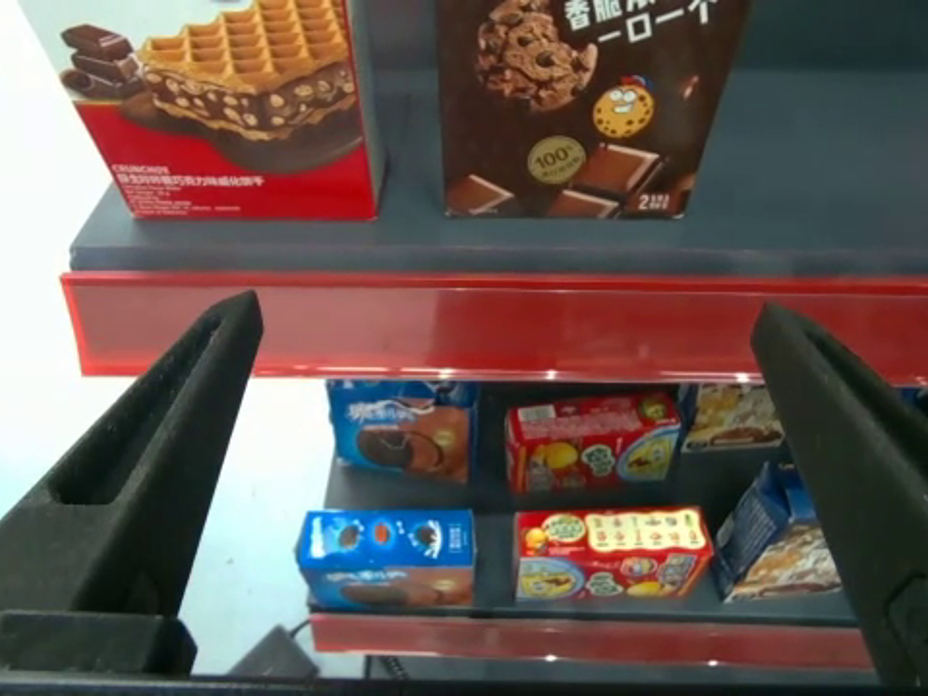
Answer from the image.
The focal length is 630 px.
Check the length of the cookie box near (385, 559).
Around 13.2 centimetres, longest side.
